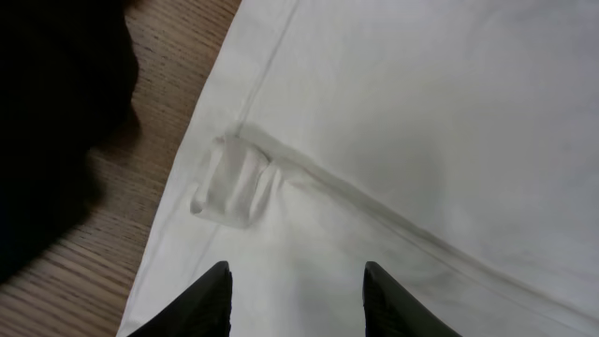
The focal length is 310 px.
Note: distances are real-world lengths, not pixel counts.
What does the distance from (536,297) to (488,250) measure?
0.053m

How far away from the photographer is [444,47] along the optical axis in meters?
0.169

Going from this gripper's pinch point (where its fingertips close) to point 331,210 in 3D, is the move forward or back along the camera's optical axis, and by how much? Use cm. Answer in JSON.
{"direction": "forward", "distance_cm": 8.5}

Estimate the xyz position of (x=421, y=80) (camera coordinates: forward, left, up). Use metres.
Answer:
(0.171, -0.069, 0.051)

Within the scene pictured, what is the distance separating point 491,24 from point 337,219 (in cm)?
14.1

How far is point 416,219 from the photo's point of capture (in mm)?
186

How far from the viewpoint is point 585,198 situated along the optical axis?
0.637 feet

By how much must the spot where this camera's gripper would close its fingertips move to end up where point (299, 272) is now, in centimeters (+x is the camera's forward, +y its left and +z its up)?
(9.0, -0.1, -2.9)

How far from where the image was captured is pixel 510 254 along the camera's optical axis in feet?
0.645

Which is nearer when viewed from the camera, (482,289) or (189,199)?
(189,199)

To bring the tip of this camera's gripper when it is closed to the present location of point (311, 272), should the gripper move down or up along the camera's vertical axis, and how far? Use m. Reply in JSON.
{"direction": "down", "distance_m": 0.030}

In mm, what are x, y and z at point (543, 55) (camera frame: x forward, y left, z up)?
(175, -141, 66)

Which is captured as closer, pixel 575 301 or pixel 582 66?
pixel 582 66

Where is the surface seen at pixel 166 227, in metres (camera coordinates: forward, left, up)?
(0.173, 0.077, -0.033)

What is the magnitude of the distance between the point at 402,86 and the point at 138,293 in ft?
0.641

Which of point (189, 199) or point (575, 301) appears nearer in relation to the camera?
point (189, 199)

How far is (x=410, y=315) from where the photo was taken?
0.203 feet

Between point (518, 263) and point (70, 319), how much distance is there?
28.2cm

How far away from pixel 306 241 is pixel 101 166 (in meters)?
0.122

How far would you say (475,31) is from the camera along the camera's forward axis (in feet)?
0.554

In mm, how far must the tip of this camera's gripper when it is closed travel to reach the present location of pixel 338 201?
89

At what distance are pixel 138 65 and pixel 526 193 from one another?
239 mm

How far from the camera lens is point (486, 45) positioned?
0.560ft

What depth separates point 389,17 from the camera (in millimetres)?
163

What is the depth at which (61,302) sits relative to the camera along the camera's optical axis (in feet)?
0.576
